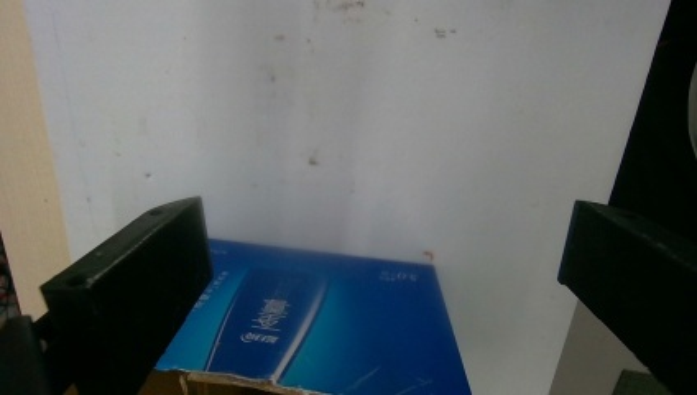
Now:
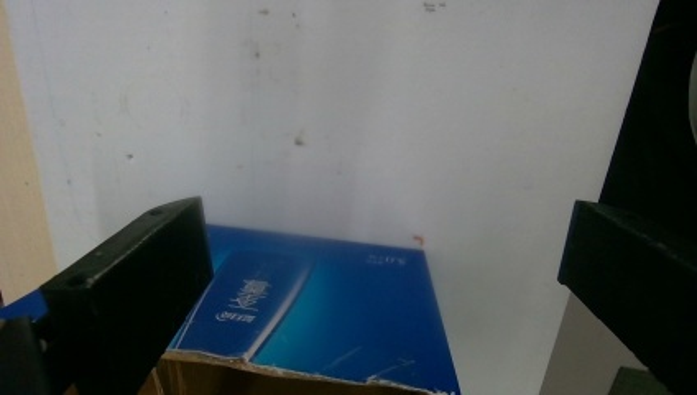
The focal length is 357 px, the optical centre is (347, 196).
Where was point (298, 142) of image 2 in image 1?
[311, 162]
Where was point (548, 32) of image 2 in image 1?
[554, 56]
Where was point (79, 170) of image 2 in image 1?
[98, 188]
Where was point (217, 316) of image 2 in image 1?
[242, 338]
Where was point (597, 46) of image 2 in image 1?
[602, 70]
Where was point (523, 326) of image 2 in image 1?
[530, 337]
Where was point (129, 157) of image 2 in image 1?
[147, 176]
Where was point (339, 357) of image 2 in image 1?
[360, 378]
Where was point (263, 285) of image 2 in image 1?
[283, 304]
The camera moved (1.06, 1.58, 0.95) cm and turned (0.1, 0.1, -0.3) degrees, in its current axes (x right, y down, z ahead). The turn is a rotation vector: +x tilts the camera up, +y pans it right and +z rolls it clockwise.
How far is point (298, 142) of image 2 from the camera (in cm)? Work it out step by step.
In image 1: (311, 162)
Lens distortion: small
Corrected for the turn = (311, 162) rotated by (-0.1, -0.1, 0.3) degrees = (311, 162)
Disparity in y = 162 - 142 = 20 px
Pixels from centre = 162 - 196 = -34 px
Depth = (focal length * move down - pixels from centre * move ahead) / disparity = (357 * 1.58 - (-34) * 0.95) / 20 = (564.06 - (-32.3)) / 20 = 596.36 / 20 = 29.8 cm
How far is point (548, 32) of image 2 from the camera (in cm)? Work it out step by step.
In image 1: (554, 56)
Lens distortion: small
Corrected for the turn = (554, 56) rotated by (-0.1, -0.1, 0.3) degrees = (554, 58)
Disparity in y = 58 - 32 = 26 px
Pixels from centre = 58 - 196 = -138 px
Depth = (focal length * move down - pixels from centre * move ahead) / disparity = (357 * 1.58 - (-138) * 0.95) / 26 = (564.06 - (-131.1)) / 26 = 695.16 / 26 = 26.7 cm
